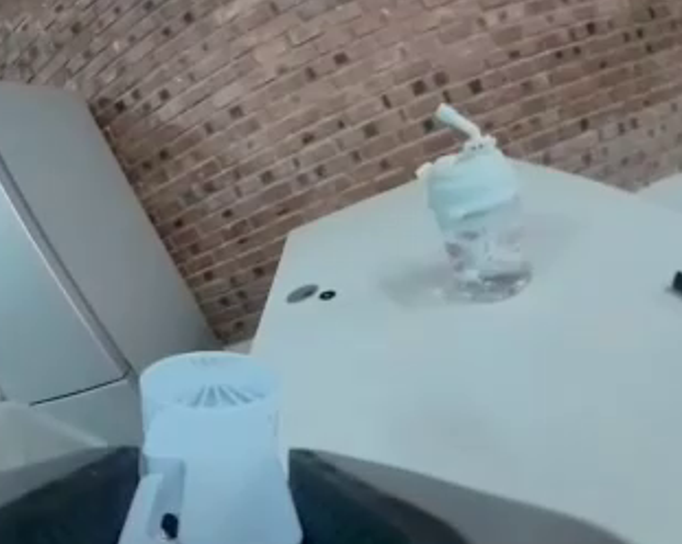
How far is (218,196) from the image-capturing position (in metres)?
1.136

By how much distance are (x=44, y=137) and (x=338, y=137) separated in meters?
0.910

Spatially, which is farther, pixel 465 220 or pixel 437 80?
pixel 437 80

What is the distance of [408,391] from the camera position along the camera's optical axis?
1.068 feet

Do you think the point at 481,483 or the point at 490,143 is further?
the point at 490,143

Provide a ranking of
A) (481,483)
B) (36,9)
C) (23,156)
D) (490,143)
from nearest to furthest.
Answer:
1. (481,483)
2. (490,143)
3. (23,156)
4. (36,9)

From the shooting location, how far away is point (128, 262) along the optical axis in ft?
2.757

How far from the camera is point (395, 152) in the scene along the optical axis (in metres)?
1.151

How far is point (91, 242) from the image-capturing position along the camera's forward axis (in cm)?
69.4

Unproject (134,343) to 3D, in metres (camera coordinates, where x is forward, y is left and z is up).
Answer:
(0.740, 0.527, -0.190)

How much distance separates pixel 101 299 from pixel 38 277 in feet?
0.558

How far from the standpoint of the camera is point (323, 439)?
11.73 inches

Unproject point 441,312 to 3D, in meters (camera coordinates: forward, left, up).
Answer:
(0.421, -0.123, -0.047)

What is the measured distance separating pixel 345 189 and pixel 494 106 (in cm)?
59.0

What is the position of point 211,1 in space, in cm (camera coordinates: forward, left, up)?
(88.9, 35.0, 91.6)

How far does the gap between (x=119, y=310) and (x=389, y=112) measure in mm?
1034

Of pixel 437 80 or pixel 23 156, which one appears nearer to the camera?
pixel 23 156

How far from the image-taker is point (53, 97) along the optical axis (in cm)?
70.5

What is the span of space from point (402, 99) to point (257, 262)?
0.762 metres

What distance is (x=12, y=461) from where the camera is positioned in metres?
0.452

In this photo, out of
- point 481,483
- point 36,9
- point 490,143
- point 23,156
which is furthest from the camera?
point 36,9

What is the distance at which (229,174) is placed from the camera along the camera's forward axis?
3.655 feet

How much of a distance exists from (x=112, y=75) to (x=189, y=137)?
38.8 centimetres
